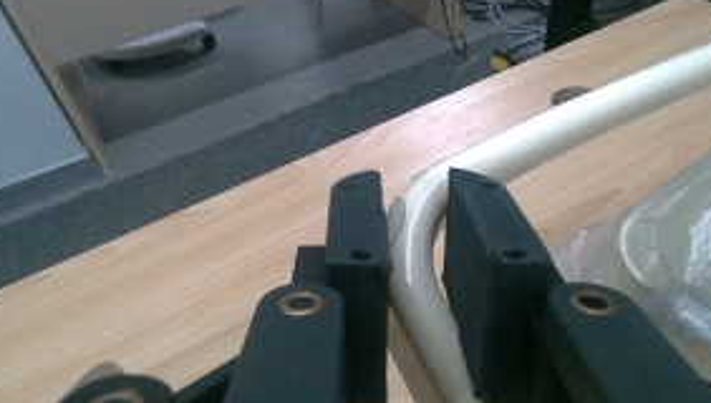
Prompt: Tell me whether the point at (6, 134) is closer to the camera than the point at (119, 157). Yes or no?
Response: yes

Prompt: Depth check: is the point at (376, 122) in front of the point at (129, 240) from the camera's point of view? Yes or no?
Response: no

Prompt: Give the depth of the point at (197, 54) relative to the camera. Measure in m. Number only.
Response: 1.89

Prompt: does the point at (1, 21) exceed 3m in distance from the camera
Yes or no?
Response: no

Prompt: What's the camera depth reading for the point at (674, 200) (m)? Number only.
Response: 0.20

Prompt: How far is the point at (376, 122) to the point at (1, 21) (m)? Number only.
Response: 0.90

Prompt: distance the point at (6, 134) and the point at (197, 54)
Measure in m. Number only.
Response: 0.74

